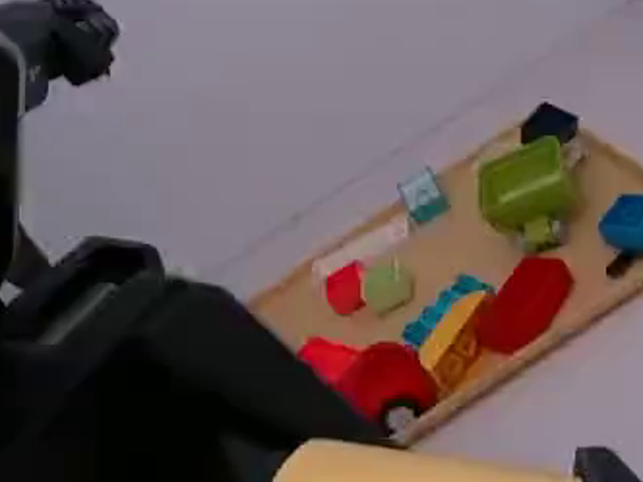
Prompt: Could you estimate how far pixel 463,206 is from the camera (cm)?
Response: 62

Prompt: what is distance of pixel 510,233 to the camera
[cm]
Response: 55

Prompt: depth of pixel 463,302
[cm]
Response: 47

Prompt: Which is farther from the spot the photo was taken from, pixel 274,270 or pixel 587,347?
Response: pixel 274,270

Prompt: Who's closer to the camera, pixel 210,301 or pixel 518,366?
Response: pixel 210,301

